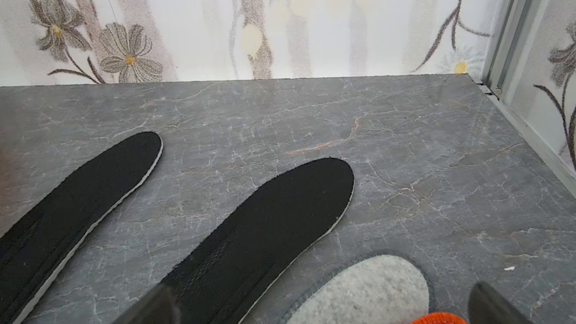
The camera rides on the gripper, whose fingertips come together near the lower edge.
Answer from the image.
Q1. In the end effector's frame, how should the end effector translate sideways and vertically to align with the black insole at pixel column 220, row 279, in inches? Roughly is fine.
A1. Shift 3 in to the left and 4 in down.

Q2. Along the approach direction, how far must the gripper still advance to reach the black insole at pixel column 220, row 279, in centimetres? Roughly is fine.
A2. Estimated 8 cm.

